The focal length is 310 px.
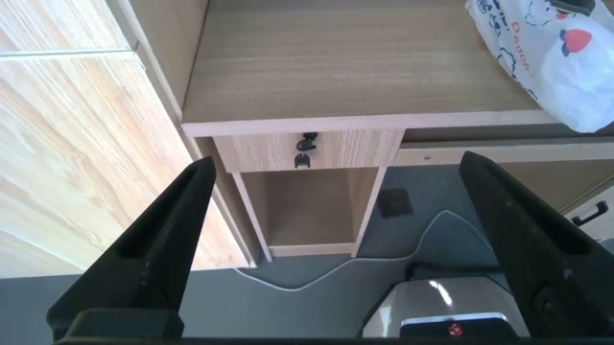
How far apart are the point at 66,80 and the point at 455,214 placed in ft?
3.764

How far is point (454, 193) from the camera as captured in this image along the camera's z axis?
119.9 centimetres

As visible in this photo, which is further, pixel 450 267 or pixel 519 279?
pixel 450 267

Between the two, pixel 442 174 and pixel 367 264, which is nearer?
pixel 367 264

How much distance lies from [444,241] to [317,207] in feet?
1.492

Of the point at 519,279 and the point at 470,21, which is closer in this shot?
the point at 519,279

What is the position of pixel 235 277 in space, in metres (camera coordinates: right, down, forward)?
(-0.234, 0.307, 1.036)

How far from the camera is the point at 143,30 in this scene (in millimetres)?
340

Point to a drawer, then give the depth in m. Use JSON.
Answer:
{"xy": [313, 154], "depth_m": 0.528}

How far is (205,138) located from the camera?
1.680 ft

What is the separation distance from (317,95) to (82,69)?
0.284 metres

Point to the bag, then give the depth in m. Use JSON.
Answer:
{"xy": [547, 57], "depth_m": 0.386}

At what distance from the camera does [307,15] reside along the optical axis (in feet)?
1.859

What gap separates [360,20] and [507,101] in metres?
0.274

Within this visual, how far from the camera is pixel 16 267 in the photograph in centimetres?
92.3

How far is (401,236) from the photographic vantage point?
1.109 meters

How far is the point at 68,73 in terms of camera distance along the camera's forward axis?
35.7 centimetres

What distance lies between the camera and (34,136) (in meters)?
0.446

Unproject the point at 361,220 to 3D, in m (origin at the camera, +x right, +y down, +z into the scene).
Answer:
(0.138, 0.101, 0.838)
